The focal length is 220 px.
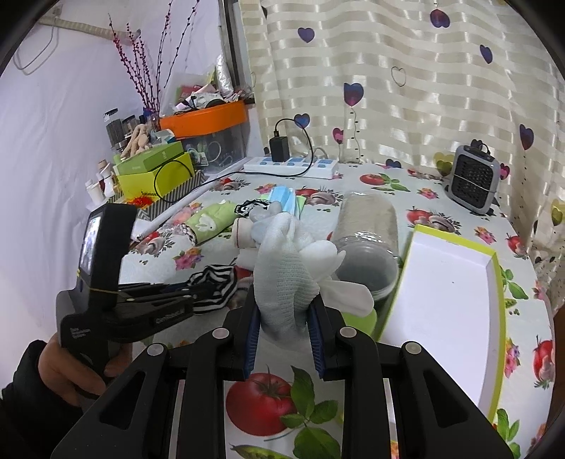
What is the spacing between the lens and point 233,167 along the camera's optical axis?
687 mm

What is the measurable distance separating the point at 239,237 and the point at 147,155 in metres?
0.44

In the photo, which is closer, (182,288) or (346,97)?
(182,288)

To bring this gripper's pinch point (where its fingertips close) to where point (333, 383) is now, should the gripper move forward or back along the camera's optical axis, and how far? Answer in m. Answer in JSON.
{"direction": "forward", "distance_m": 0.037}

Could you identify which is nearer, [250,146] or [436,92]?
[436,92]

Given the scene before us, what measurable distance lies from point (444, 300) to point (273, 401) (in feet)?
0.74

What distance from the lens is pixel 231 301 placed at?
0.851ft

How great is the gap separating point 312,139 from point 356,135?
0.13 m

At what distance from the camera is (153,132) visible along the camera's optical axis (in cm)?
70.7

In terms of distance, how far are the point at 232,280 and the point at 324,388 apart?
16.6cm

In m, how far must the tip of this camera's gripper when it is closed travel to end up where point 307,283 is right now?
0.03

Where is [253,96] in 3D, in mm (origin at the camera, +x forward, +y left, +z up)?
(579, 88, 445)

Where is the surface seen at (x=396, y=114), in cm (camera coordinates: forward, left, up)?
(42.5, -29.0, 30.7)

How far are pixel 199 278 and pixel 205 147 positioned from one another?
1.710 feet

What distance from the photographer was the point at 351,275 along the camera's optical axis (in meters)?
0.20

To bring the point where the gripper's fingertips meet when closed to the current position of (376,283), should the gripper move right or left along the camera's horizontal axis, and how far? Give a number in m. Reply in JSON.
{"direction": "right", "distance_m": 0.089}

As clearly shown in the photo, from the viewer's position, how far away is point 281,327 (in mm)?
102

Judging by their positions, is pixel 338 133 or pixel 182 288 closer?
pixel 182 288

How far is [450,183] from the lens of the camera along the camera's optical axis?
14.76 inches

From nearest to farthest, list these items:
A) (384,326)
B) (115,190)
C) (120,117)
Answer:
(384,326) < (115,190) < (120,117)

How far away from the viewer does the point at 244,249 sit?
0.31 m

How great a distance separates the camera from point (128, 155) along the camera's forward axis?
0.70m

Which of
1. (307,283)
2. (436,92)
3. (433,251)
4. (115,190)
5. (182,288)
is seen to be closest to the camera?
(307,283)

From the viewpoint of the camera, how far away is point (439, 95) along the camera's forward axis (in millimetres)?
339

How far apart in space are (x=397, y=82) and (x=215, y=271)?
0.55 meters

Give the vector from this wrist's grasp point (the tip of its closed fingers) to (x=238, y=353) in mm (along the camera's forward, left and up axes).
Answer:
(-58, 17, -7)

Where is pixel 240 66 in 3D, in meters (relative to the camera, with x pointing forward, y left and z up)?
(0.573, 0.142, 0.593)
